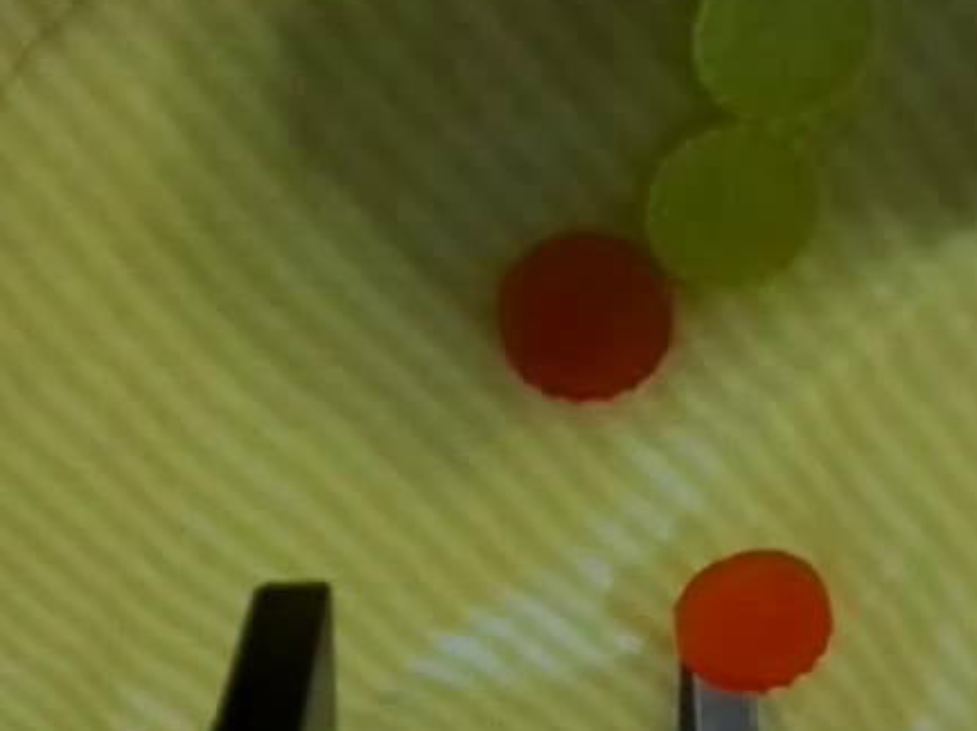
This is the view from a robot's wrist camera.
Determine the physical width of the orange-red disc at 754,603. 3 cm
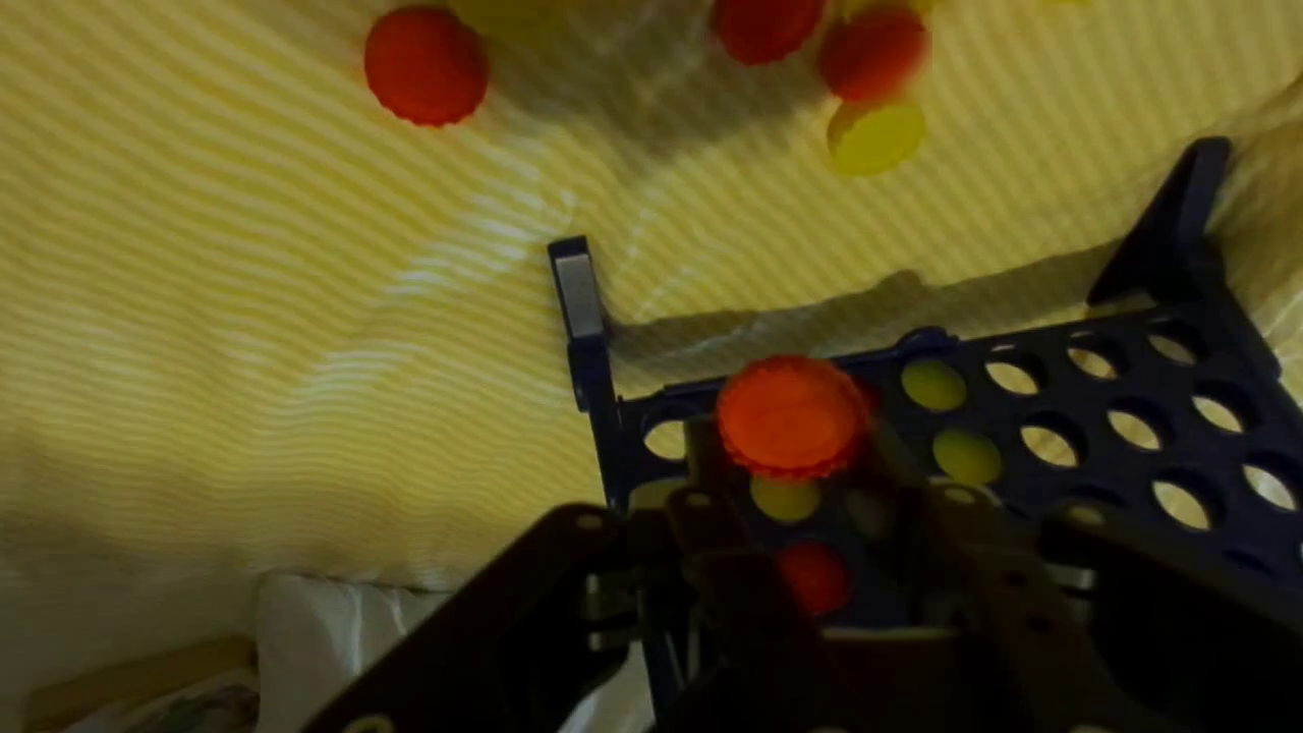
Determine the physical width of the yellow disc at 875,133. 3 cm
